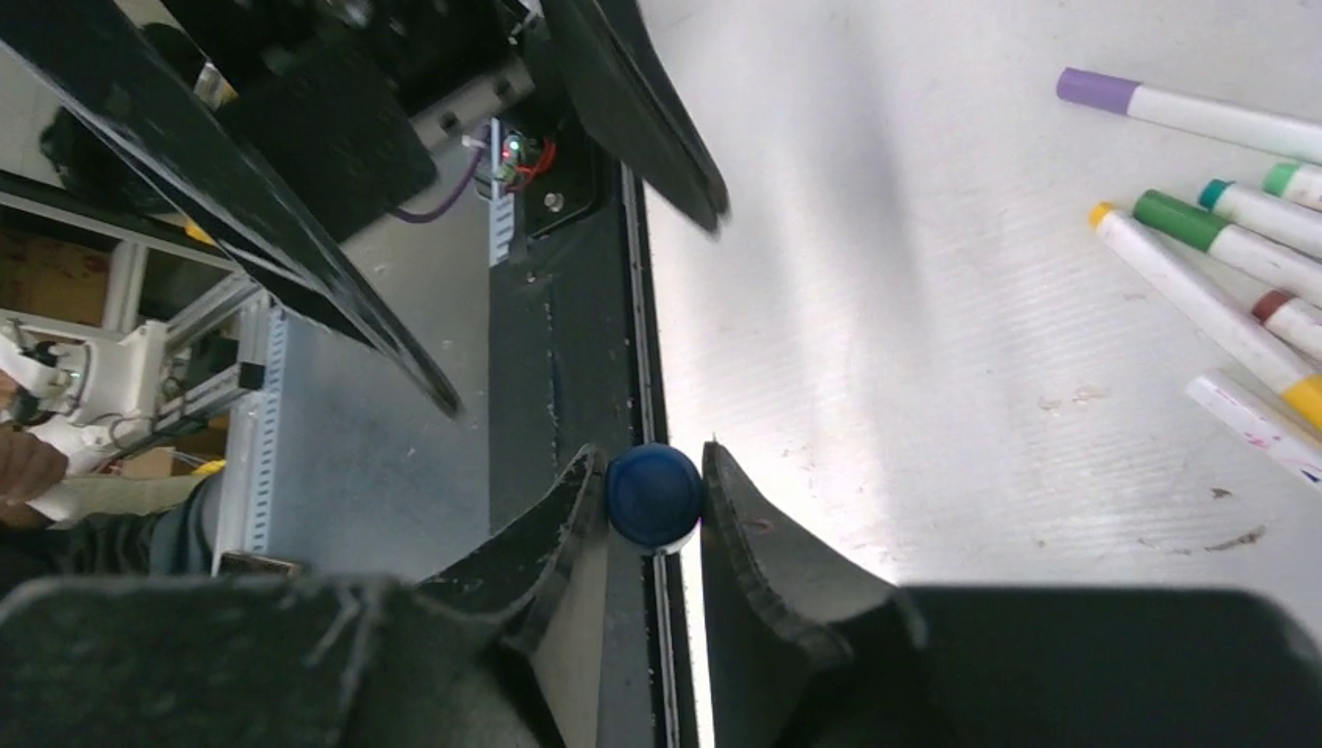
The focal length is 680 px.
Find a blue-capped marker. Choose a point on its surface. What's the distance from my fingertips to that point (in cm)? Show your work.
Where the fingertips would meet: pixel (656, 460), depth ≈ 14.9 cm
Blue-capped marker: pixel (653, 482), depth ≈ 13.5 cm
Forward = object depth - fingertip depth = 13.5 - 14.9 = -1.4 cm
Right of the fingertips ≈ 0.0 cm
Down from the fingertips ≈ 0.3 cm
Total distance = √(forward² + right² + down²) = √((-1.4)² + 0.0² + 0.3²) = 1.4 cm
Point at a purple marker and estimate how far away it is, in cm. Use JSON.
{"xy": [1265, 131], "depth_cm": 24.1}
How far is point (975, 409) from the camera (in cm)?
28.9
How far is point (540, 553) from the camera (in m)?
0.085
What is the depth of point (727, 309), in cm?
37.8
